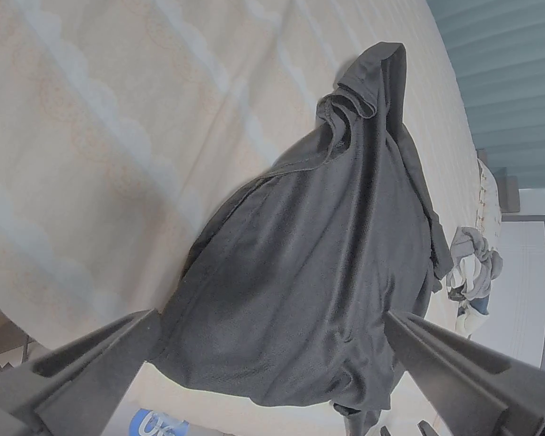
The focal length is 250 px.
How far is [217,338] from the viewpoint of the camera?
0.151m

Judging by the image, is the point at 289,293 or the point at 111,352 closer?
the point at 111,352

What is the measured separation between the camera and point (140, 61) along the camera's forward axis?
0.384ft

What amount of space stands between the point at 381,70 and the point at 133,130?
0.260 m

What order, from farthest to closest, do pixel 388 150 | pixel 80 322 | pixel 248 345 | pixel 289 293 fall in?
pixel 388 150
pixel 289 293
pixel 248 345
pixel 80 322

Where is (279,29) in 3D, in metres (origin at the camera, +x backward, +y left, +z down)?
(-0.177, -0.006, -0.163)

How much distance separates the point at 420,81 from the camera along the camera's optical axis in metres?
0.447

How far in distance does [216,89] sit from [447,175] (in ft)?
2.175

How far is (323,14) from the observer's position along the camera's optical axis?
0.222 m

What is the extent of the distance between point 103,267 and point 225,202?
83mm

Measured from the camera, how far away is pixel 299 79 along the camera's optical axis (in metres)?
0.199

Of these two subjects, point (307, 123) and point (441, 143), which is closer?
point (307, 123)

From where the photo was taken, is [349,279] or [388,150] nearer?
[349,279]

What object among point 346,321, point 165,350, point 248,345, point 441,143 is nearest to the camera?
point 165,350

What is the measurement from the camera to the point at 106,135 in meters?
0.111

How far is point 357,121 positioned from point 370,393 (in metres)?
0.308

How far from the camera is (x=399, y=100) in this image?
259 millimetres

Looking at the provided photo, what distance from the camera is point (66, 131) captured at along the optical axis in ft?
0.320

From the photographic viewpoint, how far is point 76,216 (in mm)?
105

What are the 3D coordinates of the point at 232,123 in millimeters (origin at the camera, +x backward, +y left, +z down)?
(-159, 27, -65)

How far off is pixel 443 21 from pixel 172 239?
1.679 m

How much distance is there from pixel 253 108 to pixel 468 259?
0.695 meters

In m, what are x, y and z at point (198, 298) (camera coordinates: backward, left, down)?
(-0.141, 0.044, 0.049)
